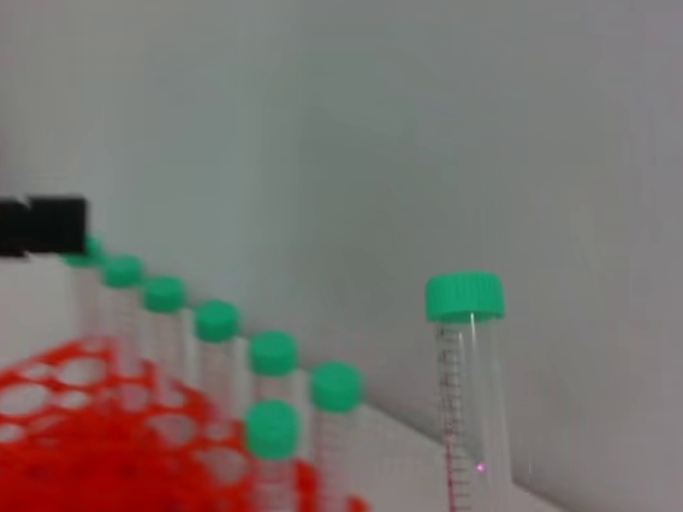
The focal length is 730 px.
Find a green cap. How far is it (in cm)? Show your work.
Position in the image: (269, 421)
Endpoints: (245, 430), (298, 430)
Apparent size = 298 - 245 = 53 px
Physical size ≈ 2.1 cm
Depth = focal length * physical size / apparent size = 730 * 2.1 / 53 = 28.9 cm
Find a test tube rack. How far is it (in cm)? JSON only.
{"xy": [35, 439], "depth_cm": 41.9}
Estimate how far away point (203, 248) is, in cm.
57.9
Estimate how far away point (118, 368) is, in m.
0.434
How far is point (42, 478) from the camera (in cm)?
40.0
